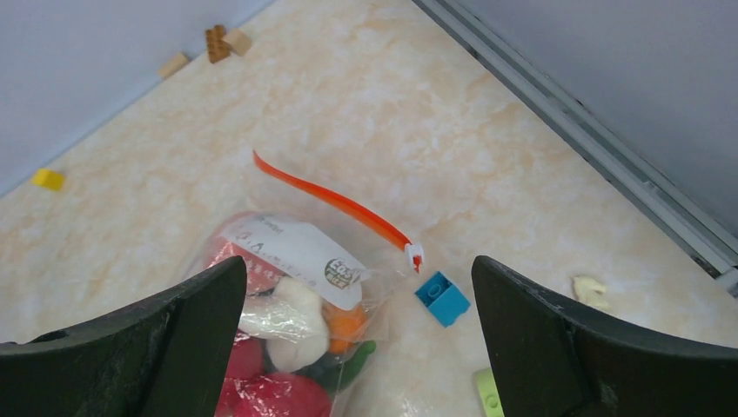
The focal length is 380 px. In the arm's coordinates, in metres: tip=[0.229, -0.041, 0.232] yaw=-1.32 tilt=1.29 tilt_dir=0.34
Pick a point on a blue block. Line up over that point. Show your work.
Blue block: at (439, 294)
Spot straight below the gripper: (435, 326)
Offset right in the image ~ 0.007 m
Offset up in the image ~ 0.025 m
Image right, in the arm's axes = (cos(yaw), sin(yaw)) = (cos(-1.32), sin(-1.32)) = (0.248, -0.969)
Image up, in the arm's axes = (-sin(yaw), cos(yaw)) = (0.969, 0.248)
Move = offset right * image right + offset up * image up = 0.007 * (0.248, -0.969) + 0.025 * (0.969, 0.248) = (0.026, -0.001) m
Goal = tip + move = (0.229, -0.041) + (0.026, -0.001) = (0.255, -0.042) m
Length of the move = sqrt(0.026**2 + (-0.001)**2) = 0.026 m
Lined up already (within 0.02 m)? 0.026 >= 0.02, so no
